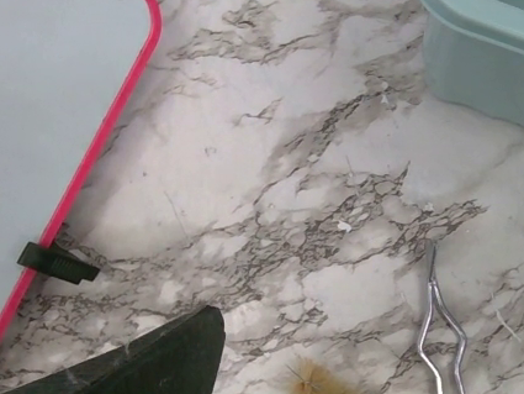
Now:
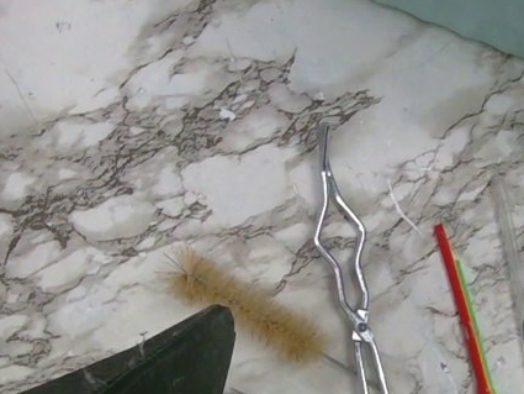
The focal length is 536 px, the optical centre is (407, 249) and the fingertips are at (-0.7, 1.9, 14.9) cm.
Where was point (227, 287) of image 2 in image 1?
[338, 389]
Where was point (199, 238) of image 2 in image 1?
[315, 341]
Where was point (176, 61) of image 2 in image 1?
[302, 177]
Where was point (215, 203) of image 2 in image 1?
[330, 309]
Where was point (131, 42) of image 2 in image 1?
[264, 162]
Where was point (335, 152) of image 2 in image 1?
[441, 261]
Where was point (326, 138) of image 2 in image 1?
[433, 248]
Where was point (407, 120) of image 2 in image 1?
[512, 228]
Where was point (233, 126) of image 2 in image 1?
[349, 237]
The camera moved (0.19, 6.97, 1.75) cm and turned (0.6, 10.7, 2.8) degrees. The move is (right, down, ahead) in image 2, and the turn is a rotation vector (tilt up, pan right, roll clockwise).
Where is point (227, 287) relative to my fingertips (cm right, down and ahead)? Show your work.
In image 1: (338, 389)
Lens distortion: small
Without the rotation = (338, 389) rotated by (-0.6, -10.7, -2.8) degrees = (240, 407)
Shift in y = 407 - 287 = 120 px
Pixels from centre = 407 - 249 = 158 px
Depth = (focal length * move down - pixels from centre * move ahead) / shift = (536 * 6.97 - 158 * 1.75) / 120 = (3735.92 - 276.5) / 120 = 3459.42 / 120 = 28.8 cm
Right of the camera = (x - centre x) * depth / focal length = (227 - 407) * 28.8 / 536 = -9.7 cm
Down from the camera = (y - centre y) * depth / focal length = (287 - 249) * 28.8 / 536 = 2.0 cm
Offset = (right, down, depth) - fingertips = (-9.7, 2.0, 28.8) - (-0.7, 1.9, 14.9) = (-9.0, 0.1, 13.9) cm
Between the fingers? no
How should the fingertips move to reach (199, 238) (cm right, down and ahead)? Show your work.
In image 1: (315, 341)
Lens distortion: small
Without the rotation = (315, 341) rotated by (-0.6, -10.7, -2.8) degrees = (212, 359)
Shift in y = 359 - 238 = 121 px
Pixels from centre = 359 - 249 = 110 px
Depth = (focal length * move down - pixels from centre * move ahead) / shift = (536 * 6.97 - 110 * 1.75) / 121 = (3735.92 - 192.5) / 121 = 3543.42 / 121 = 29.3 cm
Right of the camera = (x - centre x) * depth / focal length = (199 - 407) * 29.3 / 536 = -11.4 cm
Down from the camera = (y - centre y) * depth / focal length = (238 - 249) * 29.3 / 536 = -0.6 cm
Offset = (right, down, depth) - fingertips = (-11.4, -0.6, 29.3) - (-0.7, 1.9, 14.9) = (-10.7, -2.5, 14.4) cm
Between the fingers? no
